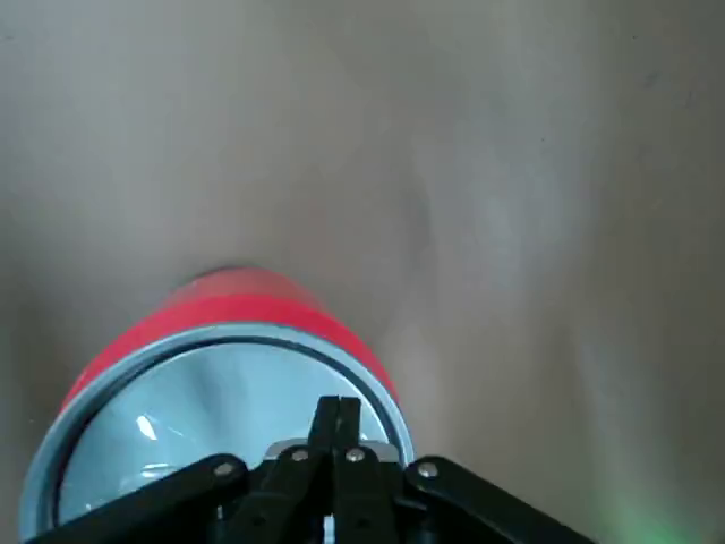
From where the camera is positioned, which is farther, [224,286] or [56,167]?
[56,167]

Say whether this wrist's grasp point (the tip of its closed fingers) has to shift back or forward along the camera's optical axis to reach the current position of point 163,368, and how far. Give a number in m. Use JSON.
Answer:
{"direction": "forward", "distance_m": 0.024}

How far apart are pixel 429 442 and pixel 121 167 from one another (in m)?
0.379

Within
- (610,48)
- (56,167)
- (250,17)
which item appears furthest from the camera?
(610,48)

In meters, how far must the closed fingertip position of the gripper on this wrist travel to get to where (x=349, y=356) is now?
0.040

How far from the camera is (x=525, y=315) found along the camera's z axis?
458 millimetres

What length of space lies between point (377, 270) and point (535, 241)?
171 mm

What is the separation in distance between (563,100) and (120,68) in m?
0.413

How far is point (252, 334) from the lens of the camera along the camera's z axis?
18.5cm

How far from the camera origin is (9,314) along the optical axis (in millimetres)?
345

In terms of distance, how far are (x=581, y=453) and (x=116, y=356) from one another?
1.624ft

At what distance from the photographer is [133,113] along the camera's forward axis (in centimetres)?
35.5

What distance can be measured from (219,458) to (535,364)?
422mm

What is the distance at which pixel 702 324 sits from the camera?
515mm

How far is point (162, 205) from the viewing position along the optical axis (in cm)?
36.6

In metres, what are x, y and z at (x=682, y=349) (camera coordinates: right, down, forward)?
(0.373, 0.084, 0.511)

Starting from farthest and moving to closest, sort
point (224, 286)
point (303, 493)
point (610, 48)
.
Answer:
point (610, 48)
point (224, 286)
point (303, 493)

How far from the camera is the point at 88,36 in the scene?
0.343 metres

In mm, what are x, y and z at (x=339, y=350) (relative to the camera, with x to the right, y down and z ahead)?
(-11, 31, 191)

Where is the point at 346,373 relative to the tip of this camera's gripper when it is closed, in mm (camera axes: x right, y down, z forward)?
(0, -8, 40)

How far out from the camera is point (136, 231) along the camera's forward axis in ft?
1.191

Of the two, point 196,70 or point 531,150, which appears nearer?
point 196,70

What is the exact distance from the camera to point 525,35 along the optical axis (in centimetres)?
43.2

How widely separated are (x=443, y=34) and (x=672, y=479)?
1.871ft

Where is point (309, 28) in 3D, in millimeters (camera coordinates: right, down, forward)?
(-48, -219, 383)

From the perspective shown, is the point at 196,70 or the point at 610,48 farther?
the point at 610,48

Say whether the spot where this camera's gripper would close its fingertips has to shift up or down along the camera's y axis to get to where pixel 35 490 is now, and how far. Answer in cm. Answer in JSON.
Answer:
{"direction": "down", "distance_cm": 3.1}
